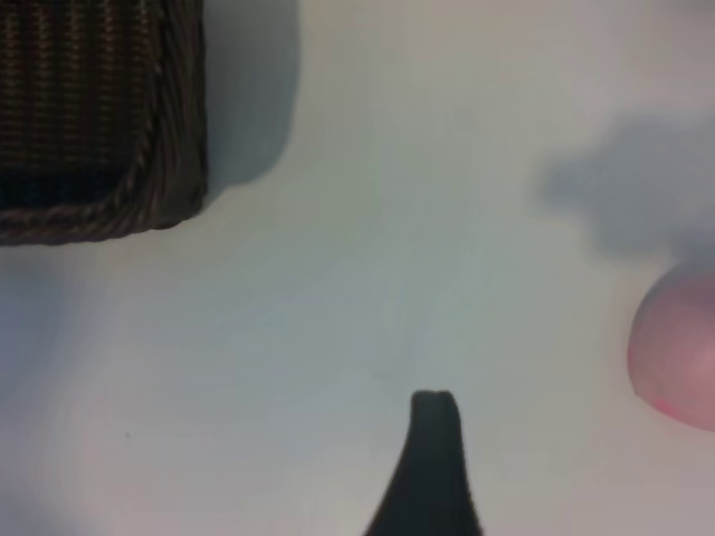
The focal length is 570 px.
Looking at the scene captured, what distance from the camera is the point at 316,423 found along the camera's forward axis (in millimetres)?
319

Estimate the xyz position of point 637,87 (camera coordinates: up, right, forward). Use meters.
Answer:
(0.088, 0.145, 0.303)

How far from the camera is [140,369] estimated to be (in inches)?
13.56

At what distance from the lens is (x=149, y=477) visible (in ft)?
1.100

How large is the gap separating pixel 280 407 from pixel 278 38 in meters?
0.214

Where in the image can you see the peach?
(679, 347)

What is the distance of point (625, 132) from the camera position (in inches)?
11.91

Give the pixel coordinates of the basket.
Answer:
(89, 111)

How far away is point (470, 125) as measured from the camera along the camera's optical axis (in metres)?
0.313

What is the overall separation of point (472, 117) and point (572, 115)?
0.171 feet

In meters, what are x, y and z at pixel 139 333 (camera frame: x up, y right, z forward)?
(-0.046, -0.132, 0.343)

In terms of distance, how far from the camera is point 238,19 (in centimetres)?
34.4

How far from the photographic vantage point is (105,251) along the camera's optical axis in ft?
1.139

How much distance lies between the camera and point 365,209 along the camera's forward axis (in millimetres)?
320

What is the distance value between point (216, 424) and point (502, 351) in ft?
0.549

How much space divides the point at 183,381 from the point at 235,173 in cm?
12.6
